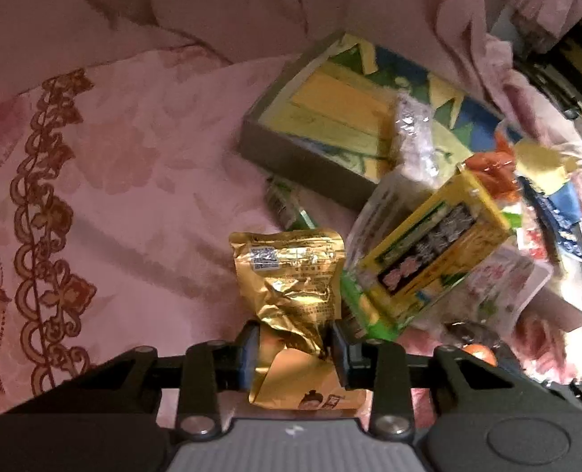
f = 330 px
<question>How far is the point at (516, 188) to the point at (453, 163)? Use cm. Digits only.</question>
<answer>8.7</answer>
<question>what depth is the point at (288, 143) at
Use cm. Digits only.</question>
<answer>21.9</answer>
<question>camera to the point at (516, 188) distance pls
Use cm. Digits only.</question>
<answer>23.0</answer>
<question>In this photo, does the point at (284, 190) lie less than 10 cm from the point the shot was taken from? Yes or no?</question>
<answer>no</answer>
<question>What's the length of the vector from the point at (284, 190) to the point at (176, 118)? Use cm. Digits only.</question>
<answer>10.9</answer>
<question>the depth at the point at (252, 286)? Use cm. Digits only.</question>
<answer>15.3</answer>
